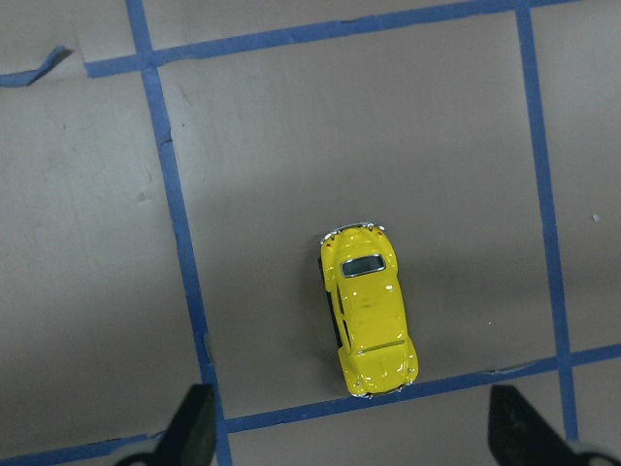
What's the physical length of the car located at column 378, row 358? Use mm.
108 millimetres.
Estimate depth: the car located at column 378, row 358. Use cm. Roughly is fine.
27 centimetres.
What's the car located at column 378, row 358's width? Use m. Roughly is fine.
0.05 metres.
